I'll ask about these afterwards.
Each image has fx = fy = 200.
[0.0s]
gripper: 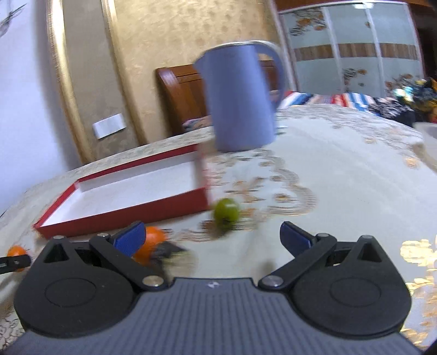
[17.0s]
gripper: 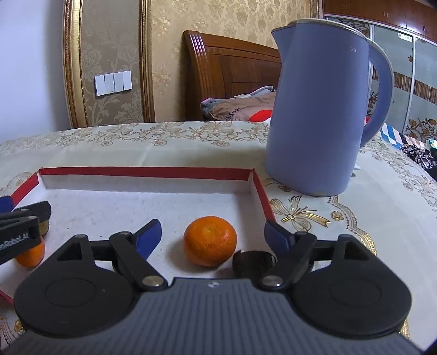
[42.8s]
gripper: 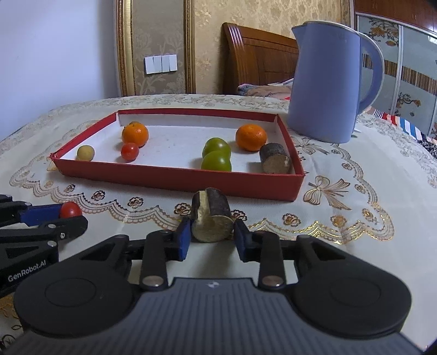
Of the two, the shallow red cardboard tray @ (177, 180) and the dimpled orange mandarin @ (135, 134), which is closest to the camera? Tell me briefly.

Should be the shallow red cardboard tray.

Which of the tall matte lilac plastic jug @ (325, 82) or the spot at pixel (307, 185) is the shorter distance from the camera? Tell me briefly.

Looks like the spot at pixel (307, 185).

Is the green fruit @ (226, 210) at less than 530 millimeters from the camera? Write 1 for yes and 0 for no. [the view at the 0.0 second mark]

1

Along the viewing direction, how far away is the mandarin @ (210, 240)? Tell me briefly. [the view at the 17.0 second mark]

Approximately 154 millimeters.

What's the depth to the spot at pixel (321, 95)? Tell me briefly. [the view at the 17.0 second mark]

I'd say 211 millimeters.

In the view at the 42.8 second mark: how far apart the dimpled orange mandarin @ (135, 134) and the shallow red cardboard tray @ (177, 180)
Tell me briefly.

The distance is about 135 millimeters.

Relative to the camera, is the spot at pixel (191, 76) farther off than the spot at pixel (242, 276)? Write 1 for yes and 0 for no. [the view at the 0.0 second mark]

1

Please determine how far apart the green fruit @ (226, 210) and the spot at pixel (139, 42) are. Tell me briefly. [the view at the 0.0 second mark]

Around 1386 millimeters, point to point.

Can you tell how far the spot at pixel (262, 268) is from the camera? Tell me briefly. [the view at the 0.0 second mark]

Around 164 millimeters.

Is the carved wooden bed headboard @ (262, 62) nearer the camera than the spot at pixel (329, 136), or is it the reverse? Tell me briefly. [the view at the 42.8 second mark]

The nearer one is the spot at pixel (329, 136).

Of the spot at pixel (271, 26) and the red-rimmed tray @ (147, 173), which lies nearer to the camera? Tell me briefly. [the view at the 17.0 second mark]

I'd say the red-rimmed tray @ (147, 173).

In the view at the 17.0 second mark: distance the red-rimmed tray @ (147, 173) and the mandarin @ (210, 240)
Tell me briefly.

Roughly 130 millimeters in a straight line.

